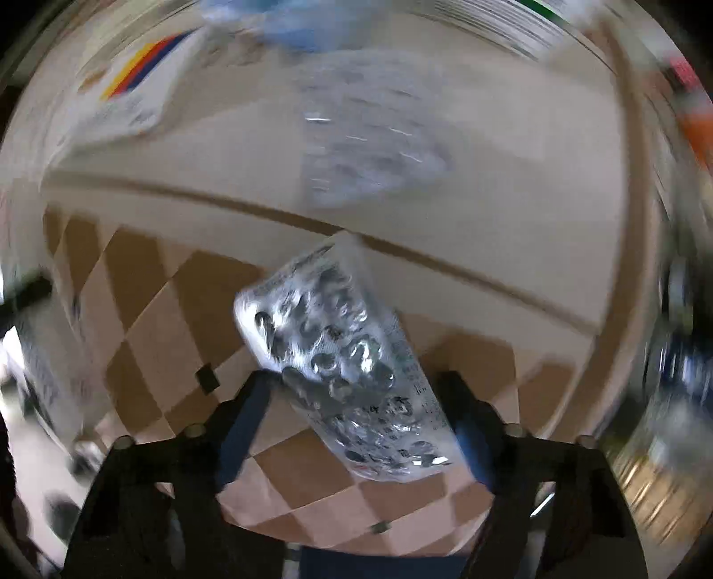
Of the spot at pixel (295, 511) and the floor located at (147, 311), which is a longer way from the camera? spot at pixel (295, 511)
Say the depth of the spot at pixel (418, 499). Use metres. 0.136
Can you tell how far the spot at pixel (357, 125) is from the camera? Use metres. 0.098
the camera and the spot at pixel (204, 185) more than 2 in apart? yep
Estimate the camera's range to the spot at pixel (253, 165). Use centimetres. 10.2
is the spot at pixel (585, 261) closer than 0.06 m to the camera nope
